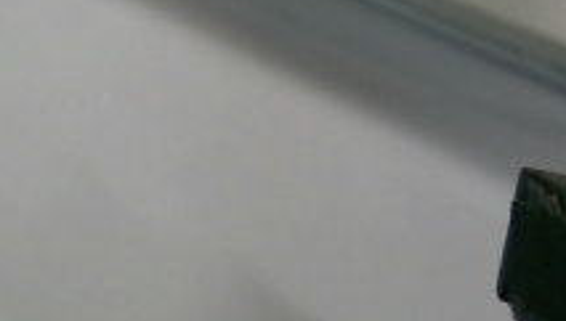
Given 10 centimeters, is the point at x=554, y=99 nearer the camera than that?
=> nope
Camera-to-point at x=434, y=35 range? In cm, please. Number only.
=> 20.7
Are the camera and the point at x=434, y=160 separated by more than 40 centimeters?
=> nope
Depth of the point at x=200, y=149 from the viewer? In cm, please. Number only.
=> 18.0
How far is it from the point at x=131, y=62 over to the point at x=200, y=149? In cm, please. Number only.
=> 4.5
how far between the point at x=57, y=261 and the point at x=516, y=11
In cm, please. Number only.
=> 16.0
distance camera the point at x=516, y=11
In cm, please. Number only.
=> 19.5
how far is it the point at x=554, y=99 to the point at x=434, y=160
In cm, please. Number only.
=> 4.5
